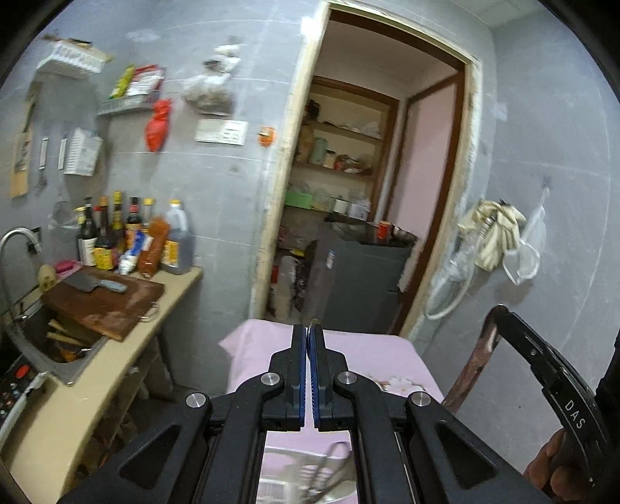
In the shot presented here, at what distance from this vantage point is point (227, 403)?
0.228 ft

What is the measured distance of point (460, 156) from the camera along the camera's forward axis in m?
0.767

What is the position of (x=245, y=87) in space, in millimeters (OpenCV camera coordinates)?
(-205, -621, 616)

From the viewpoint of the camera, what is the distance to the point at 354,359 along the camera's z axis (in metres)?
0.573

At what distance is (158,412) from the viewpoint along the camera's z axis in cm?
87.3

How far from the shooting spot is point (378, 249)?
4.147 ft

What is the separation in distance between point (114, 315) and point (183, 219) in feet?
1.316

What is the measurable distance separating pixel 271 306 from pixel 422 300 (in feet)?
4.097

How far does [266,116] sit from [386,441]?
2.778ft

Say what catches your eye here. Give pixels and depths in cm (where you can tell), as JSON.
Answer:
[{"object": "sink", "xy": [46, 349]}, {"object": "beige counter", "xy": [116, 360], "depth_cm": 35.3}, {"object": "blurred metal rack", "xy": [310, 469], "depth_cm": 20.1}, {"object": "doorway", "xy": [368, 217], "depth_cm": 201.4}, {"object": "cleaver", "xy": [97, 287]}]

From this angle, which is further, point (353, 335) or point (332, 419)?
point (353, 335)

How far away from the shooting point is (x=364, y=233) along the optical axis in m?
1.457

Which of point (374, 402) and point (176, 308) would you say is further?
point (176, 308)

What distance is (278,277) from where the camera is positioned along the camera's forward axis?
1813 mm

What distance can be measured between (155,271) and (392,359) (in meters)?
0.803

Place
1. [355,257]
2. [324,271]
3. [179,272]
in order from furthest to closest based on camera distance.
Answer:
[324,271]
[355,257]
[179,272]

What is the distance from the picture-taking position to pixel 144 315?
19.91 inches

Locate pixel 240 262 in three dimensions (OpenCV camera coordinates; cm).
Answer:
(-24.0, -3.0, 85.5)
